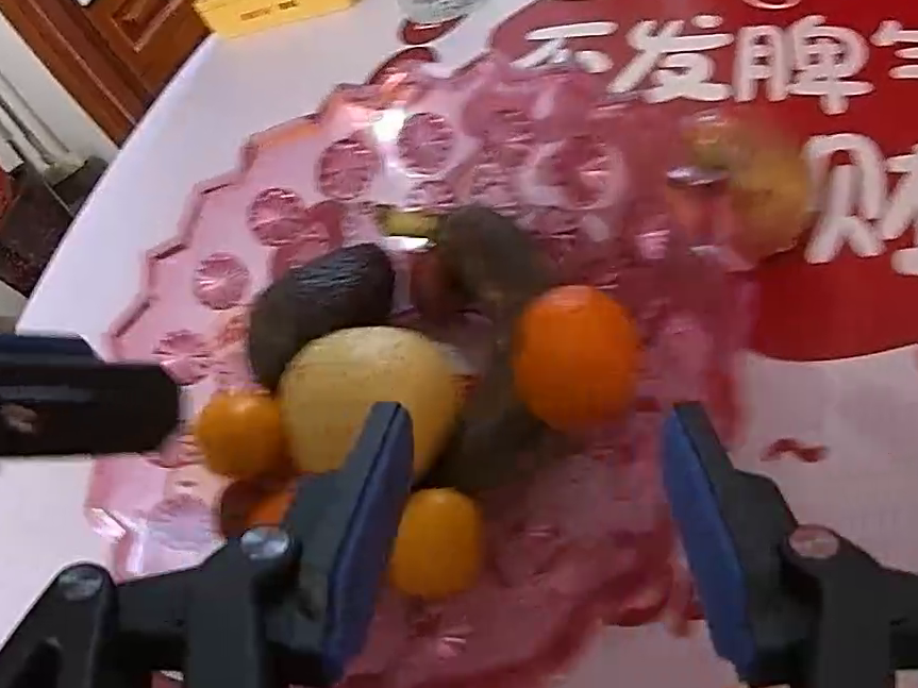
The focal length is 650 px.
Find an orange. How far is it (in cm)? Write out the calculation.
Location: (578, 339)
Edges: (576, 285), (576, 431)
Span in the image = 431 - 285 = 146 px
True span ~ 4.5 cm
Distance = focal length * true span / span in the image = 650 * 4.5 / 146 = 20.0 cm
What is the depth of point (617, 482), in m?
0.199
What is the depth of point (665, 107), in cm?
33.4
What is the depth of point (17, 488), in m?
0.320
